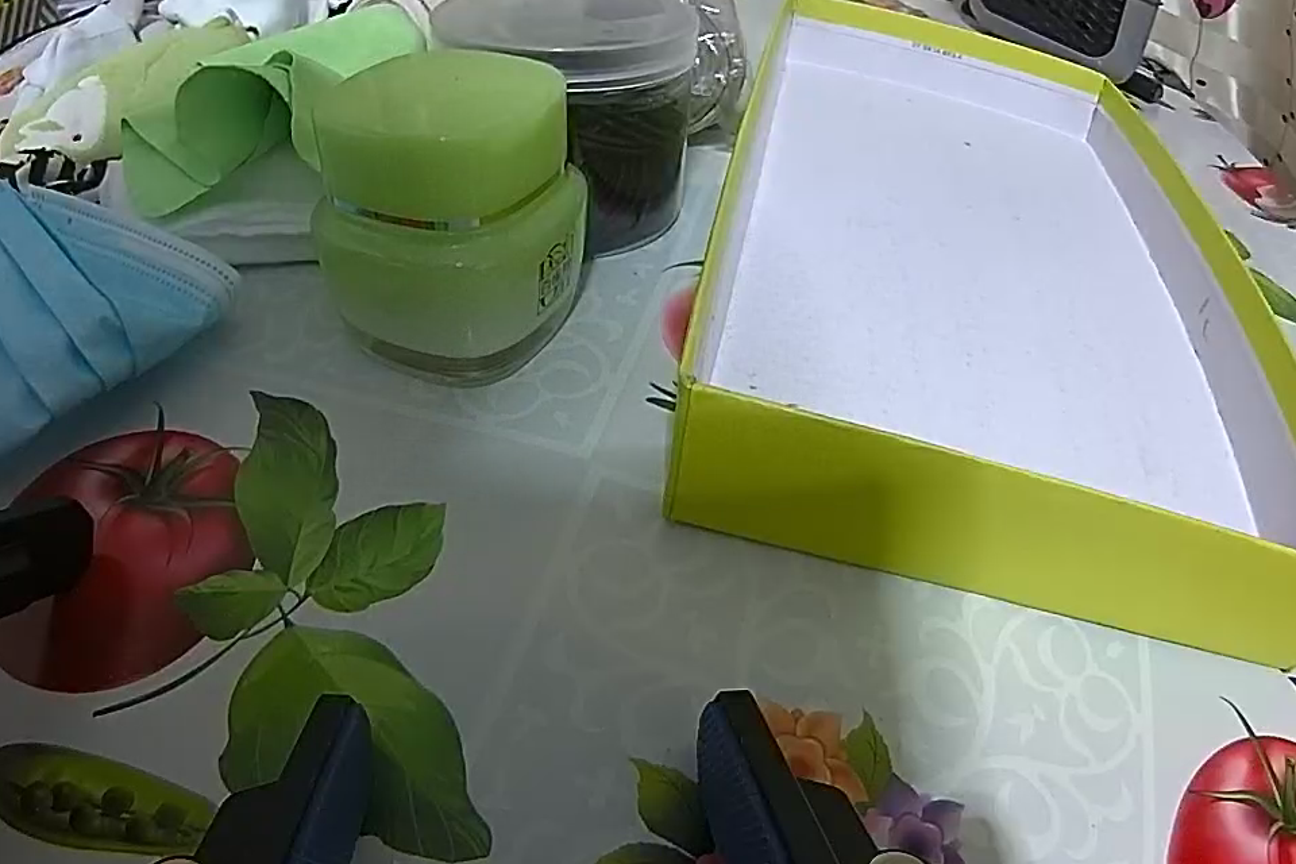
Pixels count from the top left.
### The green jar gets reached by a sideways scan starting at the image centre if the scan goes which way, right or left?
left

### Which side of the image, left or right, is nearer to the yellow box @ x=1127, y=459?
right

